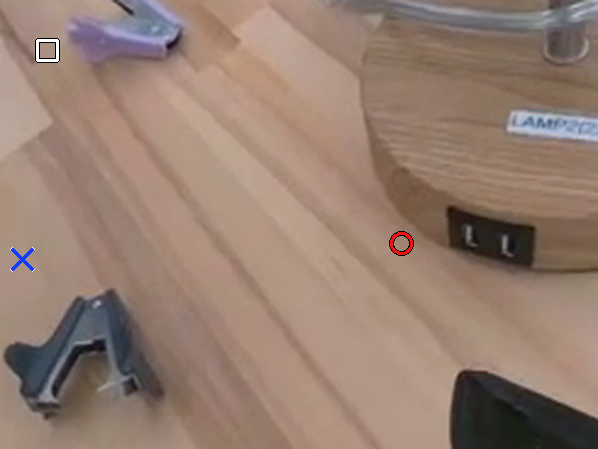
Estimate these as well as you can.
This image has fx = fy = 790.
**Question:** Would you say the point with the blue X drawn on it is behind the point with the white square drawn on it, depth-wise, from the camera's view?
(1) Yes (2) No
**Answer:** 2

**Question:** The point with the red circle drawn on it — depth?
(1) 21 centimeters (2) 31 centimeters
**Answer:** 2

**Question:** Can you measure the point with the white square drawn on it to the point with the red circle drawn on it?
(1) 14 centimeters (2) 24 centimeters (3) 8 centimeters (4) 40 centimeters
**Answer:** 2

